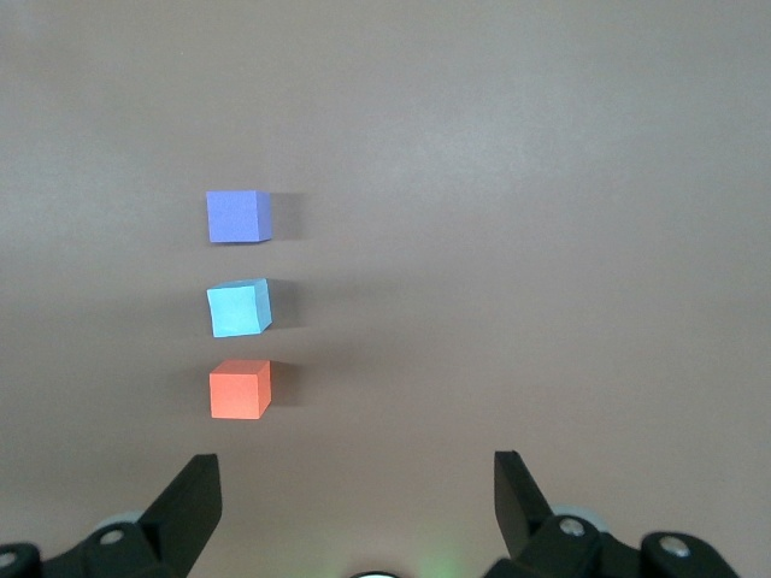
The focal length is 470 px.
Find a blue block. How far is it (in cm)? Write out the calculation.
Position in the image: (239, 304)
Edges: (211, 312), (269, 304)
Apparent size = sqrt((269 - 211)**2 + (312 - 304)**2) = 59 px
True size ~ 7.3 cm
Depth = focal length * true size / apparent size = 470 * 7.3 / 59 = 58.2 cm
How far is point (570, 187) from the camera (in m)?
0.60
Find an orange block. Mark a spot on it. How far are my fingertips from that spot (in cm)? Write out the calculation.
Where the fingertips would meet: at (357, 460), depth ~ 16.4 cm
Orange block: at (239, 382), depth ~ 59.3 cm
Ahead = object depth - fingertip depth = 59.3 - 16.4 = 42.9 cm
Right of the fingertips ~ -17.9 cm
Down from the fingertips ~ 5.7 cm
Distance = sqrt(ahead**2 + right**2 + down**2) = sqrt(42.9**2 + (-17.9)**2 + 5.7**2) = 46.8 cm
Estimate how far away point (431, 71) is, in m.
0.58
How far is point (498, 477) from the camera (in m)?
0.16
